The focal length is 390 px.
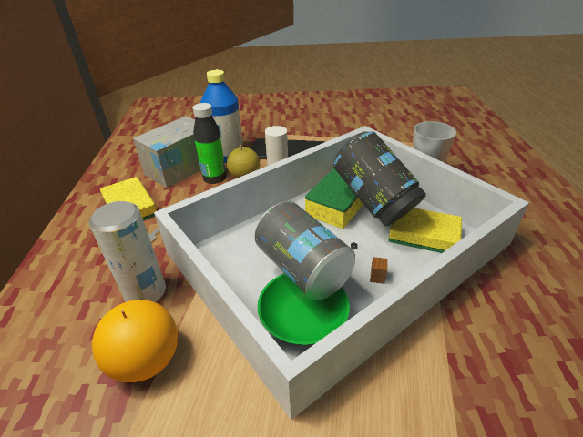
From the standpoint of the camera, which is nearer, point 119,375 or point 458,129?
point 119,375

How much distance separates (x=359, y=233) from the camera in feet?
1.906

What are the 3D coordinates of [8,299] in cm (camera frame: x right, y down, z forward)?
(-36.9, 10.6, 50.4)

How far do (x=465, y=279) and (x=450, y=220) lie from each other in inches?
3.62

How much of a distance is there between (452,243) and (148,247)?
39.4 cm

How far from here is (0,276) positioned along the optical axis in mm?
689

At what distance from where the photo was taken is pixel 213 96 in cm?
68.5

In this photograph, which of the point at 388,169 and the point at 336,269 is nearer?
the point at 336,269

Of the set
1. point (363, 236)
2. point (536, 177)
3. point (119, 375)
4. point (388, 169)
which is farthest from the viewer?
point (536, 177)

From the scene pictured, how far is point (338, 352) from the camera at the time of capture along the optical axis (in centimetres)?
36.5

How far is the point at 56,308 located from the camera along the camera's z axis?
491 millimetres

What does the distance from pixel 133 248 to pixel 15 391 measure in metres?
0.190

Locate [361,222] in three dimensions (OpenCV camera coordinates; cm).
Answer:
(10.9, 0.6, 60.1)

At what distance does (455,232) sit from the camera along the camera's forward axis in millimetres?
538

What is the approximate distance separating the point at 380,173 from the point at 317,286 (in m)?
0.182

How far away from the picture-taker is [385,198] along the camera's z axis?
0.503 m

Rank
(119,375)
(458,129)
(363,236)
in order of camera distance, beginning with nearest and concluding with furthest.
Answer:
(119,375) < (363,236) < (458,129)

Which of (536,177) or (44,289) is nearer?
(44,289)

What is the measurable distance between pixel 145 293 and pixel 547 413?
44.9cm

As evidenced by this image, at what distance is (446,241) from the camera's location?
0.528 meters

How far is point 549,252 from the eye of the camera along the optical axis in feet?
1.785

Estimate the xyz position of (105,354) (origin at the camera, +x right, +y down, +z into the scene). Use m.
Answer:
(-0.178, 0.130, 0.368)

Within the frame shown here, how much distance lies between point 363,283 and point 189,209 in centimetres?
25.6
